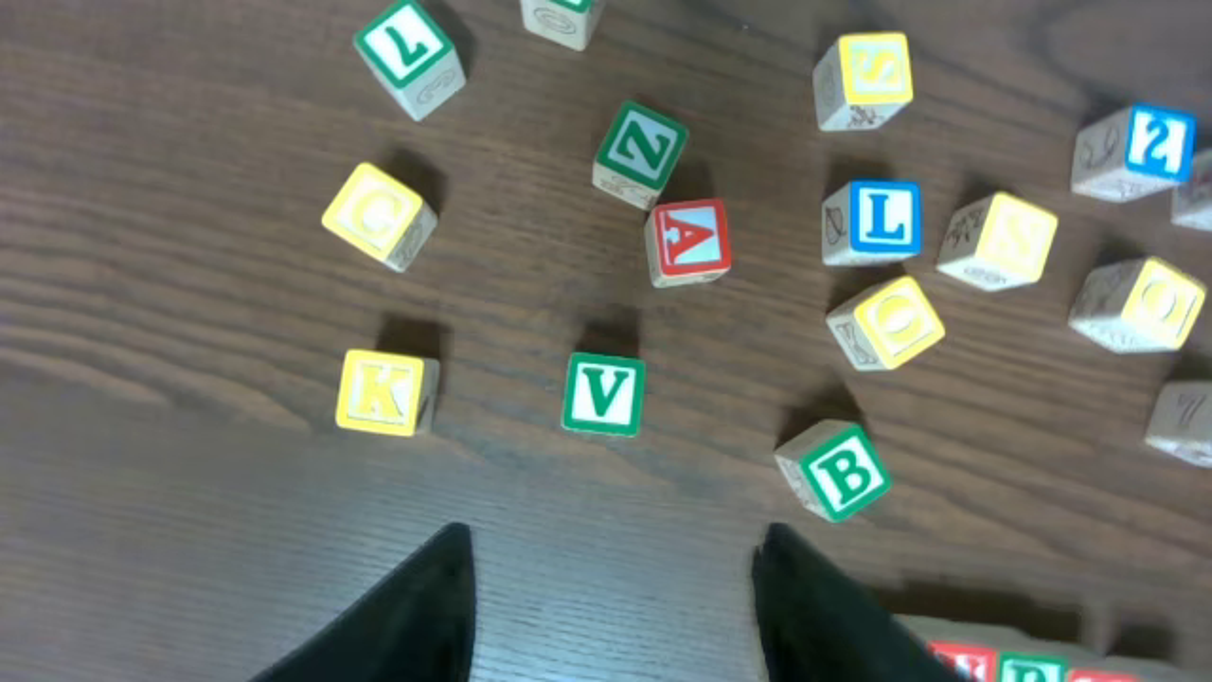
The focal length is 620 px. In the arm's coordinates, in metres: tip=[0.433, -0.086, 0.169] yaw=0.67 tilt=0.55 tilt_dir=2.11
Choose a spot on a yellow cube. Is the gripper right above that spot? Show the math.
Yellow cube: at (375, 216)
Where the gripper would land: (573, 454)
Error right in the image ≈ -0.080 m
Error up in the image ≈ 0.094 m
Image right, in the arm's axes = (cos(yaw), sin(yaw)) = (cos(0.67), sin(0.67)) = (0.784, 0.621)
Image up, in the arm's axes = (-sin(yaw), cos(yaw)) = (-0.621, 0.784)
Move = error right × image right + error up × image up = -0.080 × (0.784, 0.621) + 0.094 × (-0.621, 0.784) = (-0.121, 0.024) m
Target = tip + move = (0.433, -0.086) + (-0.121, 0.024) = (0.312, -0.062) m
Length of the move = √((-0.121)² + 0.024²) = 0.123 m
Lined up (within 0.02 m)? 0.123 ≥ 0.02, so no
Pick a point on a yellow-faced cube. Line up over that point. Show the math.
Yellow-faced cube: at (885, 324)
Where the gripper would land: (573, 454)
Error right in the image ≈ 0.125 m
Error up in the image ≈ 0.056 m
Image right, in the arm's axes = (cos(yaw), sin(yaw)) = (cos(0.67), sin(0.67)) = (0.784, 0.621)
Image up, in the arm's axes = (-sin(yaw), cos(yaw)) = (-0.621, 0.784)
Move = error right × image right + error up × image up = 0.125 × (0.784, 0.621) + 0.056 × (-0.621, 0.784) = (0.063, 0.122) m
Target = tip + move = (0.433, -0.086) + (0.063, 0.122) = (0.496, 0.036) m
Length of the move = √(0.063² + 0.122²) = 0.137 m
Lined up to begin with (within 0.02 m)? 0.137 ≥ 0.02, so no
